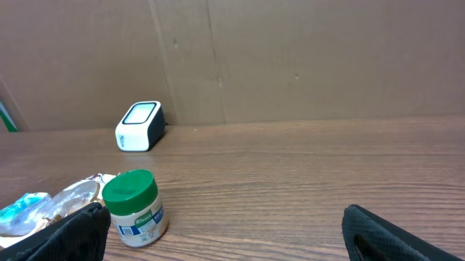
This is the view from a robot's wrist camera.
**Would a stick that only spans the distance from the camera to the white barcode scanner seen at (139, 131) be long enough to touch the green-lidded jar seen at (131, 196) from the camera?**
yes

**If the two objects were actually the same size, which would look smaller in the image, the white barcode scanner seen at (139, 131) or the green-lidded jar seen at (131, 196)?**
the white barcode scanner

